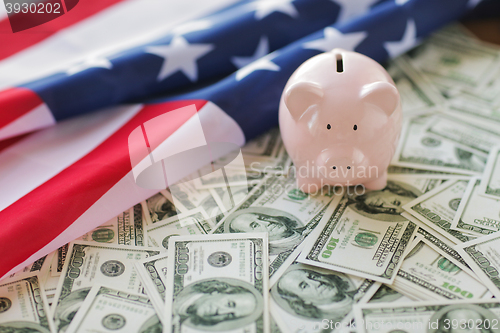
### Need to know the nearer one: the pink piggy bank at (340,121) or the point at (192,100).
The pink piggy bank at (340,121).

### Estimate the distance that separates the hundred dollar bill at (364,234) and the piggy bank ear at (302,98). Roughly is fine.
0.12 m.

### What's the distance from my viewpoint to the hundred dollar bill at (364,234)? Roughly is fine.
0.51 m.

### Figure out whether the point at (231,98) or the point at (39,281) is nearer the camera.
The point at (39,281).

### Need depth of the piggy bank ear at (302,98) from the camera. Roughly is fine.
0.48 m.

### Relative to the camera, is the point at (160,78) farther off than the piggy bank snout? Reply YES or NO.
YES.

